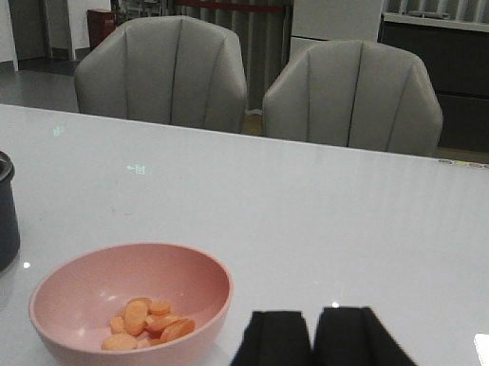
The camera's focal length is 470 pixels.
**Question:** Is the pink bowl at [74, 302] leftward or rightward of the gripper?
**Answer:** To center on the pink bowl, the arm must translate left.

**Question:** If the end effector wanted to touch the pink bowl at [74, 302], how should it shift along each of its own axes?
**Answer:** In gripper coordinates, the offset from the fingertips to the pink bowl at [74, 302] is 172 mm left, 111 mm down and 204 mm forward.

